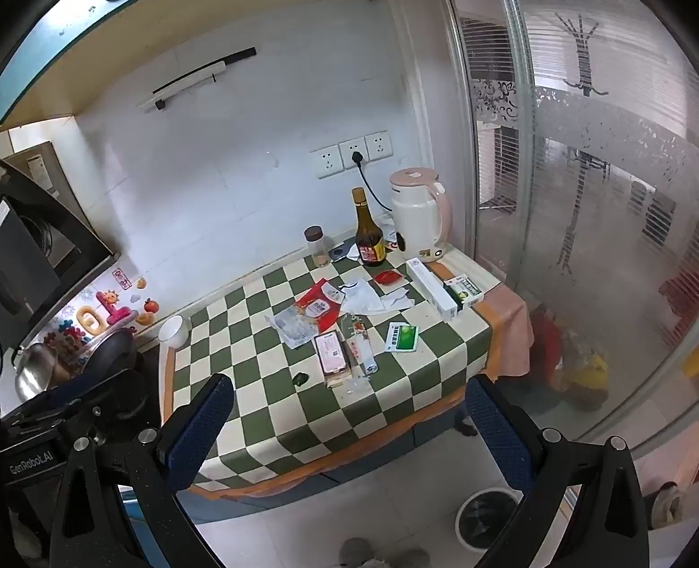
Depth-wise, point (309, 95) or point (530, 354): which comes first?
Point (309, 95)

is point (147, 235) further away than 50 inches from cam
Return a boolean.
False

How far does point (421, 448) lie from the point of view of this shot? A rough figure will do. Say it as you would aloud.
Forty-two inches

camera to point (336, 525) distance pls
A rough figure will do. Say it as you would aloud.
Thirty-four inches

